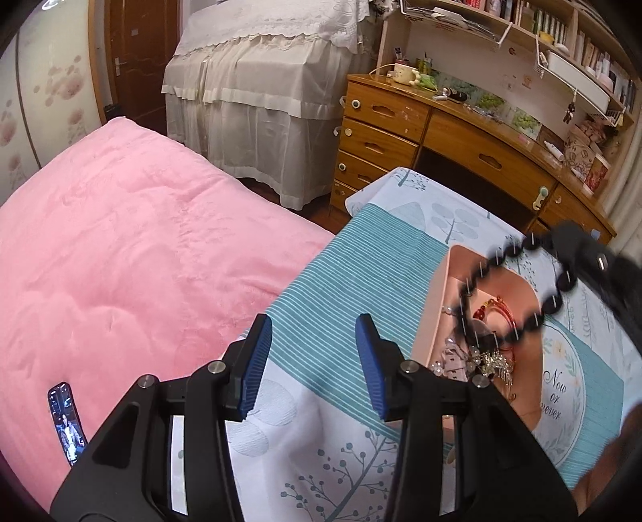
- the spot at pixel (416,105) camera range: 0.68 m
- the spot at pixel (234,92) camera range: 0.99 m
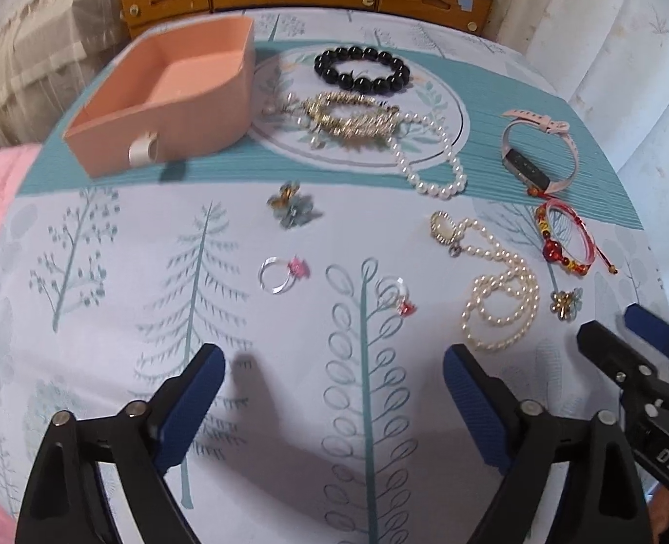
- the spot at pixel (294,233) camera range: 0.16 m
- the spot at pixel (105,354) camera range: 0.12 m
